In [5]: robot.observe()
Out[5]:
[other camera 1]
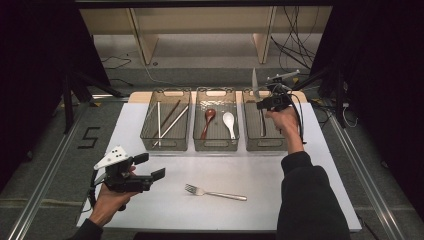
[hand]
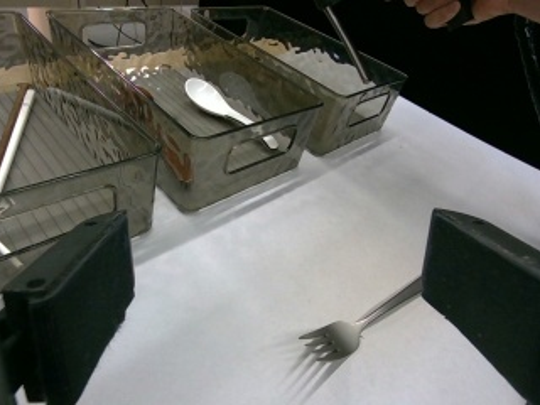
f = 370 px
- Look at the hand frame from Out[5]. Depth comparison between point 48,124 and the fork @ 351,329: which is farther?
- Point 48,124
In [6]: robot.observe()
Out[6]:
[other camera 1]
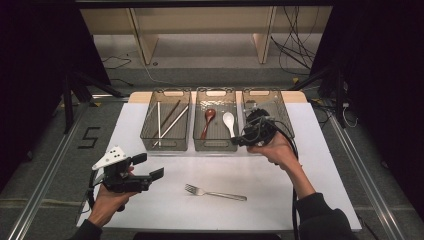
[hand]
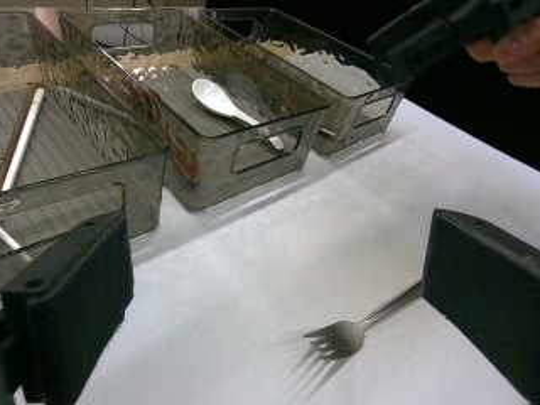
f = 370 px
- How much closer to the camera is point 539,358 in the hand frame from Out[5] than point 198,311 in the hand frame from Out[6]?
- 17.3 centimetres
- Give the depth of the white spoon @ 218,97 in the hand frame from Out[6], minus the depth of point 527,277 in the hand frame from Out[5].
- 36.1 centimetres
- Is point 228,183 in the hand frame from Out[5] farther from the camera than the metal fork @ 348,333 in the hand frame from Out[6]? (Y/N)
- Y
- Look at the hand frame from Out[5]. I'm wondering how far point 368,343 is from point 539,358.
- About 20.3 centimetres
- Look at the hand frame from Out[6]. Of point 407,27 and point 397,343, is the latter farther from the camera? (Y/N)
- N
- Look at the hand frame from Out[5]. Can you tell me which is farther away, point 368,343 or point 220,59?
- Point 220,59
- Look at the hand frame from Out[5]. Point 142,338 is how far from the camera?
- About 21.9 centimetres
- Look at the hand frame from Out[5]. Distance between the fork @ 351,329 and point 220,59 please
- About 33.4 centimetres
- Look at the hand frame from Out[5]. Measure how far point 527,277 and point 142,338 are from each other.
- About 20.6 centimetres
